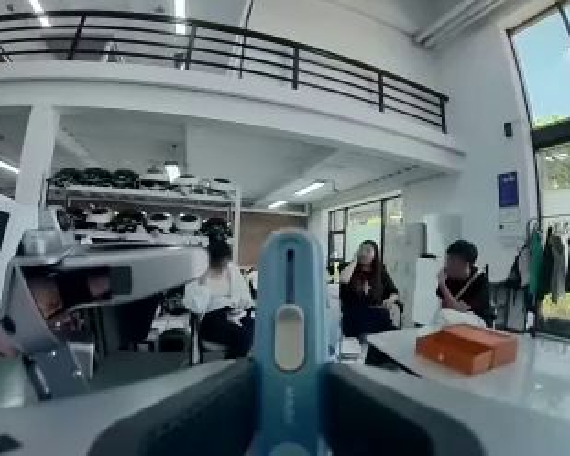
<question>Point 213,220 — depth (metres)? Answer in a sentence.</question>
<answer>The camera is 2.32m from point 213,220.</answer>
<question>In terms of distance from the camera, does point 545,112 exceed point 83,145? Write 1 for yes and 0 for no.</question>
<answer>0</answer>
<question>I'd like the distance from the camera to point 420,187. (in metres) Tell me briefly.</question>
<answer>3.67m, roughly.</answer>
